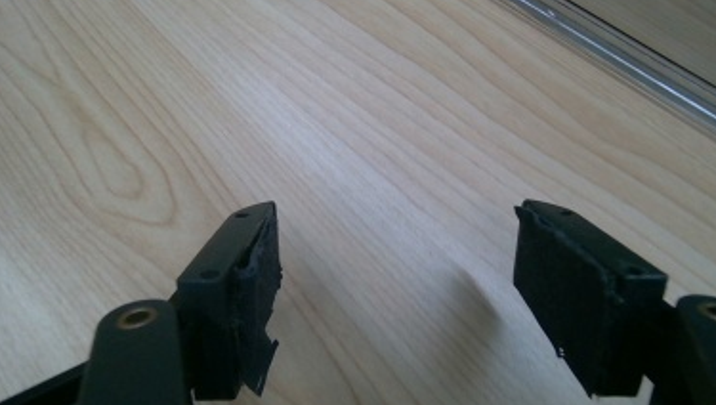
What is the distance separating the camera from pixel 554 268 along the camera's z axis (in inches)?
3.16

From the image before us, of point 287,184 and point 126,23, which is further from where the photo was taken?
point 126,23

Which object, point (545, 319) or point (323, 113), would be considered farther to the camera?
point (323, 113)

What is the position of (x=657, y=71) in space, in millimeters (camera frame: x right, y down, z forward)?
(116, -51, 158)

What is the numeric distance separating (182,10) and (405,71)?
0.289 ft

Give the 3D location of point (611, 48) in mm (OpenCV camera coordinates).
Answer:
(102, -62, 164)

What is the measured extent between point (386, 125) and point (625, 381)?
0.319ft

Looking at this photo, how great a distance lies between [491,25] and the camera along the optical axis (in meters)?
0.165

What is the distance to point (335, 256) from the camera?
0.388ft

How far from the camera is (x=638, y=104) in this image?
153mm

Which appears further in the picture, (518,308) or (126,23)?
(126,23)

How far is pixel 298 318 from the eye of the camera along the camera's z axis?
11.0cm

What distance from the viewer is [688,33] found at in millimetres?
172

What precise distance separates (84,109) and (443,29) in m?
0.131

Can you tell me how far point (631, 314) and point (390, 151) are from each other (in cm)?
8.5

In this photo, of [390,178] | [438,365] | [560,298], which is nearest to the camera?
[560,298]

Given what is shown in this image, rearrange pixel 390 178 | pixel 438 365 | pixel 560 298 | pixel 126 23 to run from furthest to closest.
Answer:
pixel 126 23, pixel 390 178, pixel 438 365, pixel 560 298

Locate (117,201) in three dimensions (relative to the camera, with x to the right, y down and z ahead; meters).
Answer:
(-0.070, 0.000, 0.121)

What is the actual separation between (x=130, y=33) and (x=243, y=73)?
45 mm

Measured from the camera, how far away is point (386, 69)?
15.1 cm

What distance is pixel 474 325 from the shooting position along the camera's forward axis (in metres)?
0.113

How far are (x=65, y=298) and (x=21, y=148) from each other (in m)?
0.053

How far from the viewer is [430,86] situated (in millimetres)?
149
